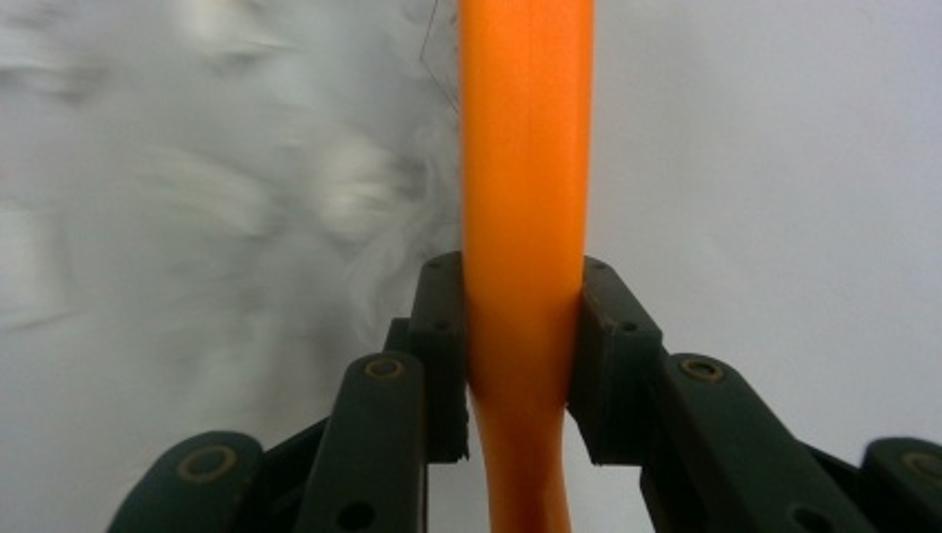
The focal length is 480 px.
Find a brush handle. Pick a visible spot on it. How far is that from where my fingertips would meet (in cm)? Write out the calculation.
Where the fingertips would meet: at (508, 294), depth ≈ 11.2 cm
Brush handle: at (523, 156), depth ≈ 7.9 cm
Forward = object depth - fingertip depth = 7.9 - 11.2 = -3.3 cm
Right of the fingertips ≈ 0.0 cm
Down from the fingertips ≈ -2.5 cm
Straight-line distance = √(forward² + right² + down²) = √((-3.3)² + 0.0² + (-2.5)²) = 4.1 cm
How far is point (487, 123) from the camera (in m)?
0.079
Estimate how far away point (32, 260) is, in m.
0.148
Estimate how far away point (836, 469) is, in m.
0.062
